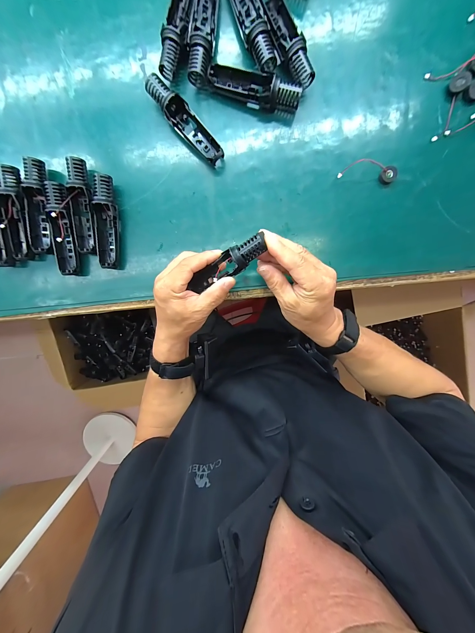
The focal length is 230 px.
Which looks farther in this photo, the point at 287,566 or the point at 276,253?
the point at 276,253

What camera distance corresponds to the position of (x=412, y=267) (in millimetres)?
334

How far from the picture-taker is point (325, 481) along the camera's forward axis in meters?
0.190

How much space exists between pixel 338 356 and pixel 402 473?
15.3cm

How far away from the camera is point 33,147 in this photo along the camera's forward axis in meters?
0.323

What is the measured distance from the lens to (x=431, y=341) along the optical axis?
3.090 feet

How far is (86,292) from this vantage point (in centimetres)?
35.0

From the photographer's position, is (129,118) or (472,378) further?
(472,378)

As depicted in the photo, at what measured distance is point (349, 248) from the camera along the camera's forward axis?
0.327 m

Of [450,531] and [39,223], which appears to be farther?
[39,223]

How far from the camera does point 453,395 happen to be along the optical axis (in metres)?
0.300

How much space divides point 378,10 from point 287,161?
0.205m

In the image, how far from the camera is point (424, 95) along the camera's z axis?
0.974ft

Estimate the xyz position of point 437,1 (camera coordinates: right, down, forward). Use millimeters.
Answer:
(252, -398, 285)

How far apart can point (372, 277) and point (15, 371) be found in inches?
75.06

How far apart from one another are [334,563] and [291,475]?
0.188ft

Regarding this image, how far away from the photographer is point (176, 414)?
1.146ft

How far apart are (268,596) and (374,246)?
0.378m

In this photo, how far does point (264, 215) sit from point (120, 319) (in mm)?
711

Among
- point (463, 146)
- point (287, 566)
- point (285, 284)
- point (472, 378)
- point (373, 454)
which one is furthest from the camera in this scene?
point (472, 378)

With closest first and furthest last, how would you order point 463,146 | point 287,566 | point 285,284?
point 287,566
point 285,284
point 463,146

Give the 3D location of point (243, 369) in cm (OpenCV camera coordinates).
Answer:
(1.2, 10.0, 42.3)

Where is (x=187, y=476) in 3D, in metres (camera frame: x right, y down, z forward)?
(-0.051, 0.163, 0.229)
